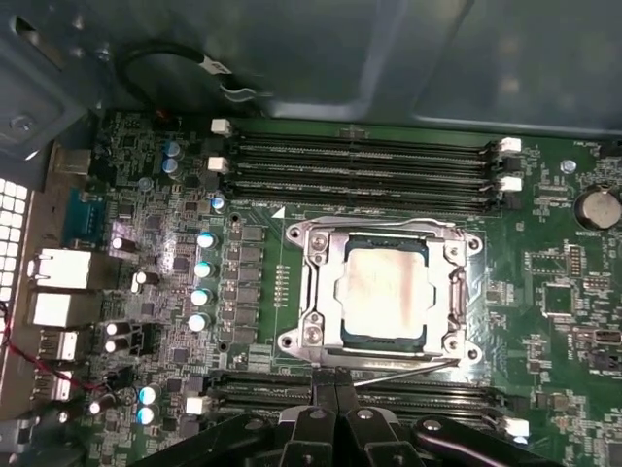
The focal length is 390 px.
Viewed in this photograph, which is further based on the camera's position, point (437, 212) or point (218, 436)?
point (437, 212)

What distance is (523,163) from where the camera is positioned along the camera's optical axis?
209 mm

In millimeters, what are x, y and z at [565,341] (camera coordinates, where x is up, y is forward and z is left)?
(-53, 196, -132)

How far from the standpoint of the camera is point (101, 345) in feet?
0.63

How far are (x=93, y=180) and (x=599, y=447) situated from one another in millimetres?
286

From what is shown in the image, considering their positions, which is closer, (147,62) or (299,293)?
(147,62)

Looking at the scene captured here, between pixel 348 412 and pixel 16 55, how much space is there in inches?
6.10

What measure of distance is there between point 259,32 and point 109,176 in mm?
111

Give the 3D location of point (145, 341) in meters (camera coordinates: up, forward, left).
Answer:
(-0.050, 0.187, 0.080)

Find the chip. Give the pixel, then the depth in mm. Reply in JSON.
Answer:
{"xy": [381, 297], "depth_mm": 190}

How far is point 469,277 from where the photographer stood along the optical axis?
0.655 feet

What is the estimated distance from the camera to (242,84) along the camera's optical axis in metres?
0.19

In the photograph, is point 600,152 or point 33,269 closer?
point 33,269

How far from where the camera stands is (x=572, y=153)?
0.21 meters

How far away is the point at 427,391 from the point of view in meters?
0.19

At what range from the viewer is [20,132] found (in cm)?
14.2

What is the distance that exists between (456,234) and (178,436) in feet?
0.56

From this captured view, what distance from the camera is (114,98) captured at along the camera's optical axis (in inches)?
7.79
